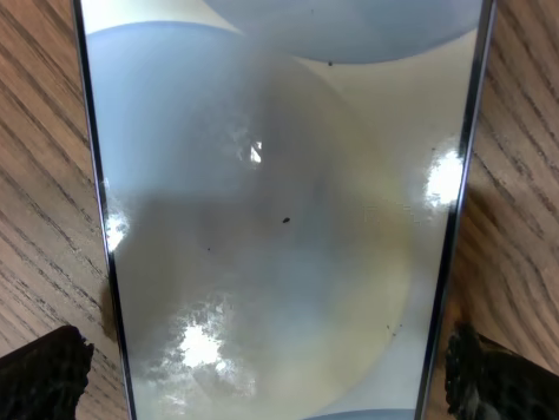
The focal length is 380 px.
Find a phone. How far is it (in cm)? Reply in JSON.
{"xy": [283, 111], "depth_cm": 7.5}
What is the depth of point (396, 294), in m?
0.087
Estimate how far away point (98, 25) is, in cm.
7.2
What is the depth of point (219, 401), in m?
0.099
